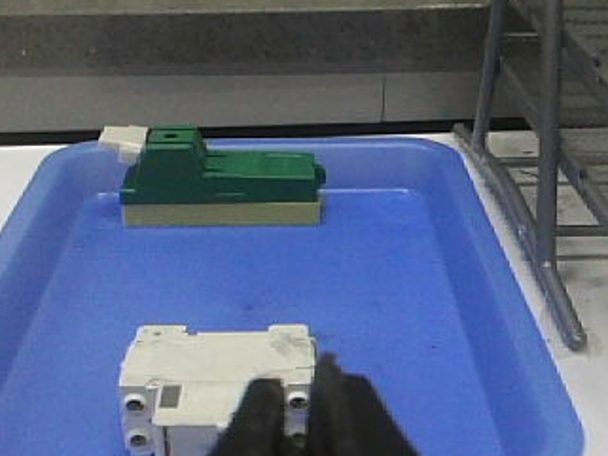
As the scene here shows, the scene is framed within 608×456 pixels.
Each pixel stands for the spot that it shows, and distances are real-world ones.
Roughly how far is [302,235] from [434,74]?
20.4cm

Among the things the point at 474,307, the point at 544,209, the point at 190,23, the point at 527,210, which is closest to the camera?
the point at 474,307

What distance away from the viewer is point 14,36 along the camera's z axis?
0.645m

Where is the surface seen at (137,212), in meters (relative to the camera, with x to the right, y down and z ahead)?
(-0.099, -0.009, 0.551)

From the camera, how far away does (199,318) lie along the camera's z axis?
0.465m

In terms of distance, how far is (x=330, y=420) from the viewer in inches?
4.14

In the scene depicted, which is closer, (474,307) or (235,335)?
(235,335)

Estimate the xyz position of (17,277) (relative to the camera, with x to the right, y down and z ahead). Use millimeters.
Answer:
(-143, 25, 466)

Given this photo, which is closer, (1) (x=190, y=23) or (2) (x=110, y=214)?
(2) (x=110, y=214)

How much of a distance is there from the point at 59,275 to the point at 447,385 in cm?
22.1

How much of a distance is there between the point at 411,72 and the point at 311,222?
181mm

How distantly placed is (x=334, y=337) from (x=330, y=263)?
0.074 meters

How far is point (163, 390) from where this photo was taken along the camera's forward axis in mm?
356

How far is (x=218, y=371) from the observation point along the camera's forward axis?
36.7 centimetres

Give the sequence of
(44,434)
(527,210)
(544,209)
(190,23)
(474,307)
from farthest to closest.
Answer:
(190,23) → (527,210) → (544,209) → (474,307) → (44,434)

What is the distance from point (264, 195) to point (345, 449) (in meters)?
0.453

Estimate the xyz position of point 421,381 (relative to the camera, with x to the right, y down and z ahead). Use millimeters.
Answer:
(53, 69, 416)

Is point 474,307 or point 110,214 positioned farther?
point 110,214

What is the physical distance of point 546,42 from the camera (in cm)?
45.5

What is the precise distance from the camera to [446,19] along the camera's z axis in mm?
656

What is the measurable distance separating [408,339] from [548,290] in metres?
0.082

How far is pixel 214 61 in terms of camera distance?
2.176ft

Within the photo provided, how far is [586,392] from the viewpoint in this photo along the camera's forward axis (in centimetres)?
41.6
